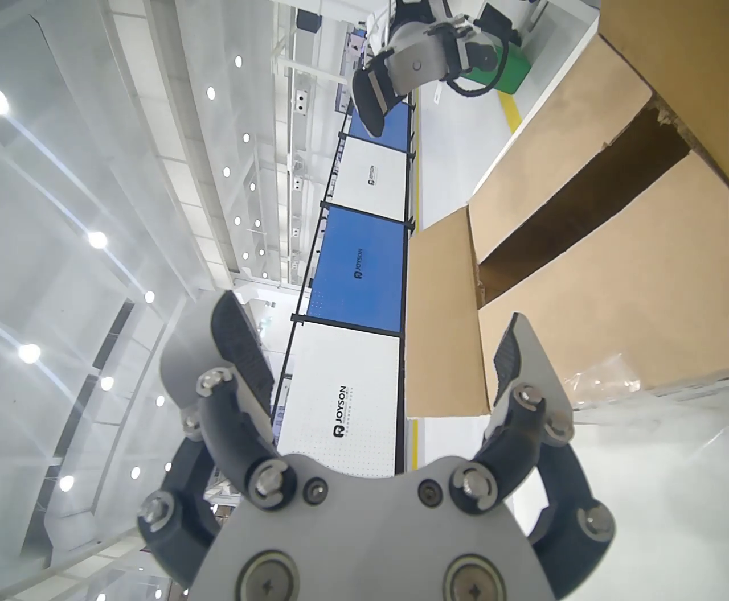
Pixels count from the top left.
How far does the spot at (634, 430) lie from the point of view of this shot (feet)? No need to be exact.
1 ft
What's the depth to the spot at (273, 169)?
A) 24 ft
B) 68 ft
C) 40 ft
A)
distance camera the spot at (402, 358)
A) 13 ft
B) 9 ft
B)
